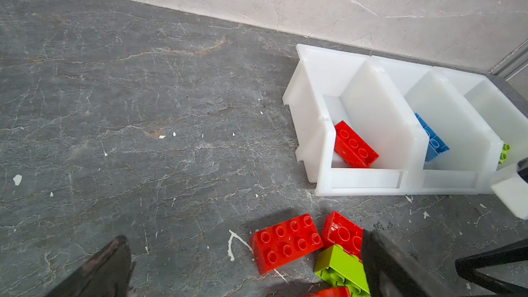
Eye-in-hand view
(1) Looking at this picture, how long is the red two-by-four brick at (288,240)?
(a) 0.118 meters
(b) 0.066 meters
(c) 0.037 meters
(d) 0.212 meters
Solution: (b)
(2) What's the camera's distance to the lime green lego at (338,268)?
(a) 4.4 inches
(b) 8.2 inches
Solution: (b)
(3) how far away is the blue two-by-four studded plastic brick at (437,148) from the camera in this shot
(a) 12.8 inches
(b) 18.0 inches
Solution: (a)
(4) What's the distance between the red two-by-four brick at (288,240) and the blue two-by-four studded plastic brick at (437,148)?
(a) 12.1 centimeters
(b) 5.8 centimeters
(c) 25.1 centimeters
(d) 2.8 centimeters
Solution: (c)
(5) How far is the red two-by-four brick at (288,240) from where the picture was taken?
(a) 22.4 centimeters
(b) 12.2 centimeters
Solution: (a)
